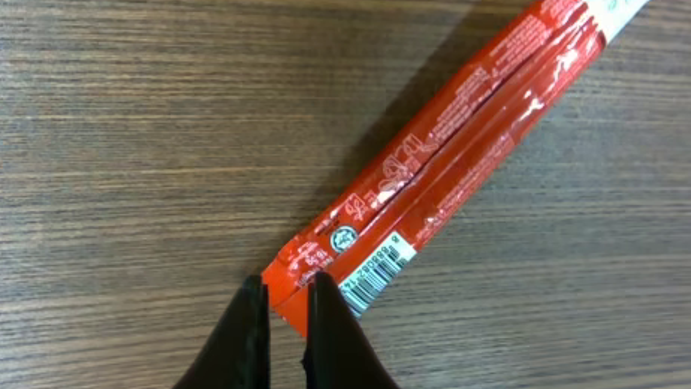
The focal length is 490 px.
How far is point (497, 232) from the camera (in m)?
0.158
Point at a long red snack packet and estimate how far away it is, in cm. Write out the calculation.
Location: (455, 142)
Opposite edges: (431, 101), (499, 164)
Size in pixels = √((499 − 431)² + (164 − 101)²) = 93 px
Physical size ≈ 2.6 cm
Distance = focal length × physical size / size in pixels = 490 × 2.6 / 93 = 13.7 cm
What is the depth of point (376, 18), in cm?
14.0
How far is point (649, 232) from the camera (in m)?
0.173
